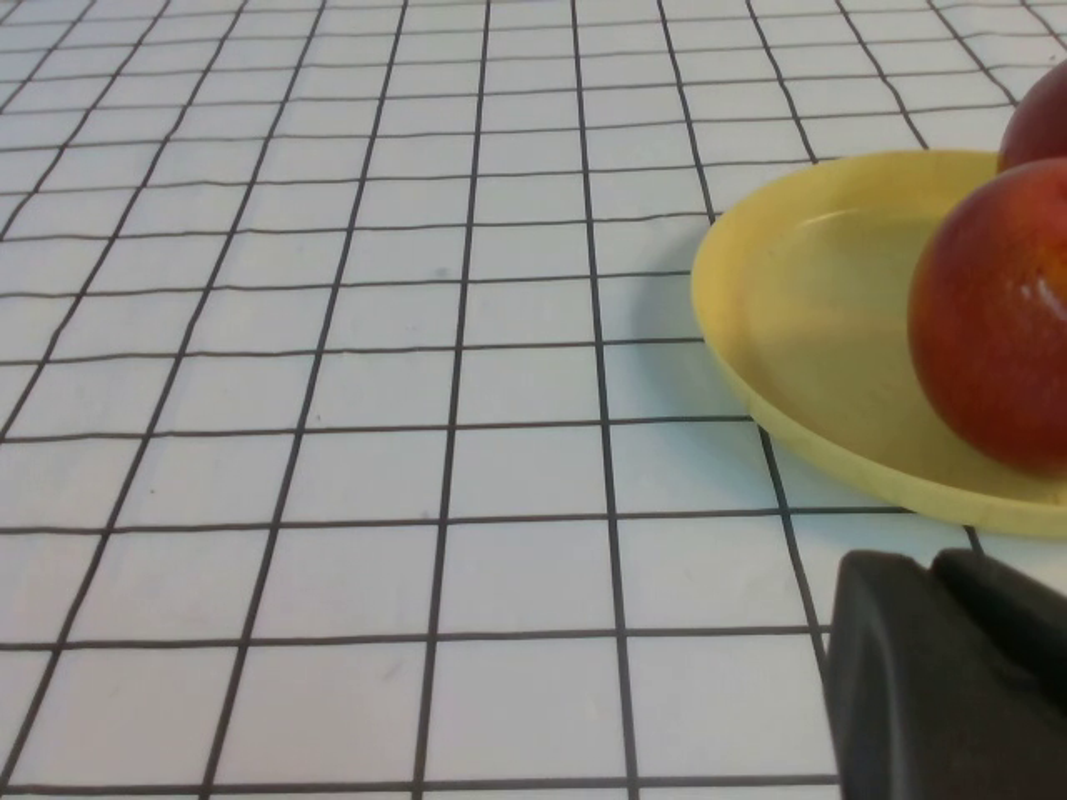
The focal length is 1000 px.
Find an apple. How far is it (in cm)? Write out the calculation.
Pixel: (987, 300)
Endpoints: (987, 184), (987, 454)
Size in the image = 454 - 184 = 270 px
Real size ~ 7.0 cm
Depth = focal length * real size / size in the image = 1000 * 7.0 / 270 = 25.9 cm
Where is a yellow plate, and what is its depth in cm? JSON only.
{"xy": [802, 274], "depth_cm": 35.5}
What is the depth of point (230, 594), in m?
0.267
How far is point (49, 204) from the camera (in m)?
0.428
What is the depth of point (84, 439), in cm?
31.6
